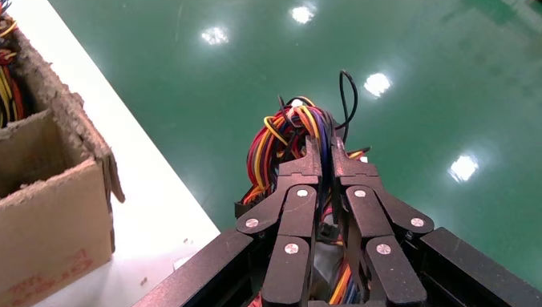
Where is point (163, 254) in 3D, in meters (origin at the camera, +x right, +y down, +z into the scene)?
(-0.166, 0.158, 0.567)

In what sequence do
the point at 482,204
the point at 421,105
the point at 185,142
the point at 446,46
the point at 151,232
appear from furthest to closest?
the point at 446,46, the point at 421,105, the point at 482,204, the point at 185,142, the point at 151,232

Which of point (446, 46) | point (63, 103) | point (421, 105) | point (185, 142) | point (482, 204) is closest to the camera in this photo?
point (63, 103)

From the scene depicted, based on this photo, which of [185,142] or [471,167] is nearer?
[185,142]

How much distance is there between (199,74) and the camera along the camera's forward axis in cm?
177.3

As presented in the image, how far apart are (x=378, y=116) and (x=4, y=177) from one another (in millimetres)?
1896

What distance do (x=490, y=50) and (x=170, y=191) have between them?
3414 mm

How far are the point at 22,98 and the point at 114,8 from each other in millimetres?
1661

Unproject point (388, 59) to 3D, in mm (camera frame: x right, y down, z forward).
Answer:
(836, -667, 2402)

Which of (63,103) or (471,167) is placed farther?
(471,167)

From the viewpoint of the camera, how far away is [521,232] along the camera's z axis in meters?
1.85

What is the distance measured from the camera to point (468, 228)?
1.76 metres

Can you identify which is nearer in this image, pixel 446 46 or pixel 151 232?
pixel 151 232

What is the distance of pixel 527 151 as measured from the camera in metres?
2.32

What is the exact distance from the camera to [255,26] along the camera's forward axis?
2123 mm

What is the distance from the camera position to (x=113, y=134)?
64.9 centimetres

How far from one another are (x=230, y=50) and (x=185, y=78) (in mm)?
349

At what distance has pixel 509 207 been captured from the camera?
6.351ft

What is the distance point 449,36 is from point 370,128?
1.65 meters

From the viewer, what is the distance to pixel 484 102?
8.207 feet

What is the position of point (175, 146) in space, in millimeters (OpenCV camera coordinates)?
(-401, -32, 1518)

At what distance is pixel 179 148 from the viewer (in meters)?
1.52

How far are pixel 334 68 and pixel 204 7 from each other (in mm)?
857
